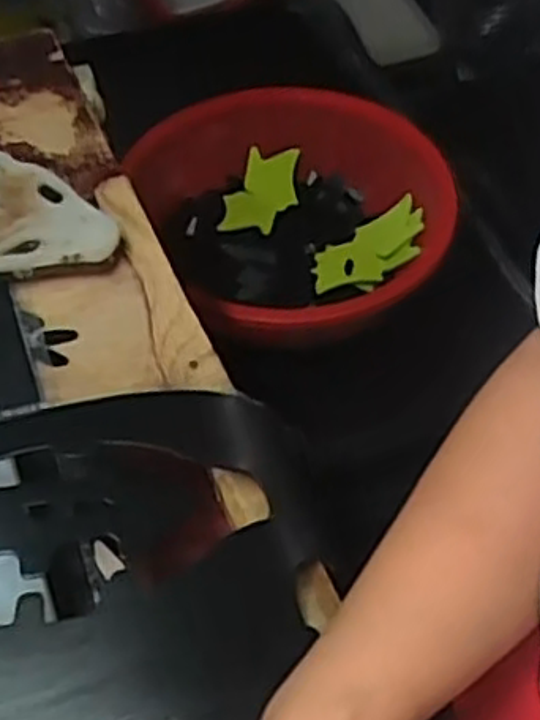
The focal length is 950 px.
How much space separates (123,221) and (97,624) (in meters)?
0.30

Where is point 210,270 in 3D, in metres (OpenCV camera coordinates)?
(-0.072, -0.109, 1.149)

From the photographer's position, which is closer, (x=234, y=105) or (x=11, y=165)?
(x=11, y=165)

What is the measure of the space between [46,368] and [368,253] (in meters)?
0.66

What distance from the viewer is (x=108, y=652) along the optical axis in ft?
1.40

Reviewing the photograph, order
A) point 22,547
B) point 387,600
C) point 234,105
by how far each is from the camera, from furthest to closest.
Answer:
1. point 234,105
2. point 22,547
3. point 387,600

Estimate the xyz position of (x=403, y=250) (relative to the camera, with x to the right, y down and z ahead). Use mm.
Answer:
(166, -137, 1174)

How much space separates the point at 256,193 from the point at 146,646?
0.91 metres

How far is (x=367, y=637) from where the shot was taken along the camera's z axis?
14.08 inches

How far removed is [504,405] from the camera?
40.1 cm

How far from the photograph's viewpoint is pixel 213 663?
0.42 meters

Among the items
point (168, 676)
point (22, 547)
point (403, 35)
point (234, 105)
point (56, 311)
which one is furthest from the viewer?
point (403, 35)

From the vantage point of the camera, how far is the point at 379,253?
118.4cm

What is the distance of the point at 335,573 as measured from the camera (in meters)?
0.50

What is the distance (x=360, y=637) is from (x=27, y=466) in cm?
21.3

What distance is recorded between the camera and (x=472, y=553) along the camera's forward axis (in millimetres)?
368

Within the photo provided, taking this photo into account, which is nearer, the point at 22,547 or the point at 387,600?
the point at 387,600

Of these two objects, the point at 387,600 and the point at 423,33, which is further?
the point at 423,33

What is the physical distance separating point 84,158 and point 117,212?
0.08 m

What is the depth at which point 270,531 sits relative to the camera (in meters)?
0.49

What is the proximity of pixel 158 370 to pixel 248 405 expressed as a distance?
6.6 centimetres

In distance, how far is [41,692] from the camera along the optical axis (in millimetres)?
420

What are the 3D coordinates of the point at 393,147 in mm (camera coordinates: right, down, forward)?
(154, -263, 1165)
